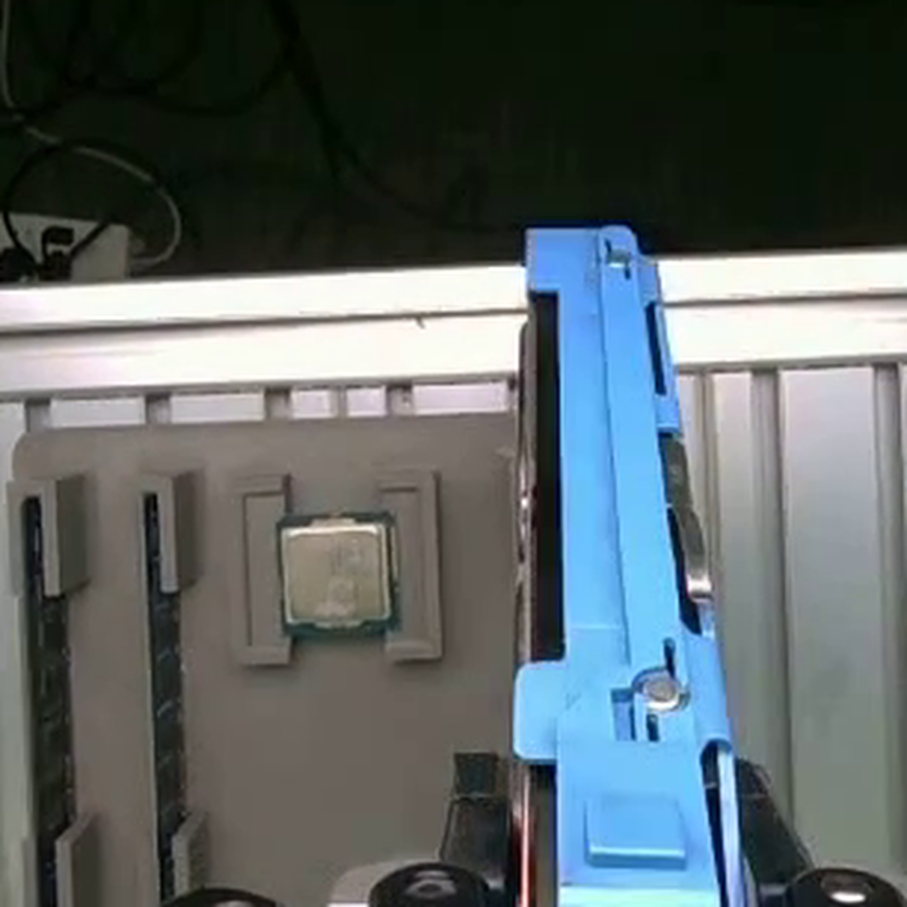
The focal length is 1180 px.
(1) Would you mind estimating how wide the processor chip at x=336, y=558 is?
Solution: Best guess: 3.4 cm.
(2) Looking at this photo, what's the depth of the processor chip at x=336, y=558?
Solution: That's 36.6 cm.
